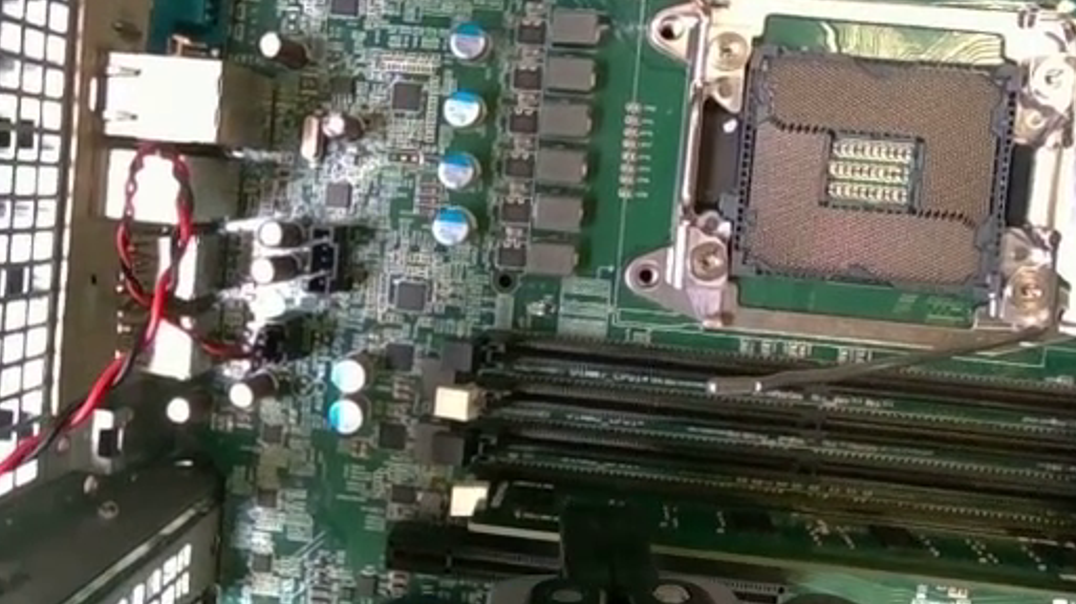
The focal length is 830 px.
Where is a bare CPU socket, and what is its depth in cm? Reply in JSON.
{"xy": [875, 164], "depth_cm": 18.4}
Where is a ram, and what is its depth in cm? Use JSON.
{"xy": [814, 525], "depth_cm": 18.1}
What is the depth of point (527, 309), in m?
0.192
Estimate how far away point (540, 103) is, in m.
0.188
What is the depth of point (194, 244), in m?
0.182
